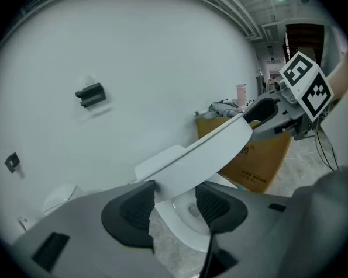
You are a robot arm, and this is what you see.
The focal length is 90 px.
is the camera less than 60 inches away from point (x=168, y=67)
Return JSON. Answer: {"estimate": true}
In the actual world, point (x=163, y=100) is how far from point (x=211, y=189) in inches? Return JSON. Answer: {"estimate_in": 29.3}
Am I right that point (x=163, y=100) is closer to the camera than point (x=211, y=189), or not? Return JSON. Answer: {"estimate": false}
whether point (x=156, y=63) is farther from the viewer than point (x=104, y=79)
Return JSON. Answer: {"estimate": true}
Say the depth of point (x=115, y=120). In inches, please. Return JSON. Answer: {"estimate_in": 22.3}
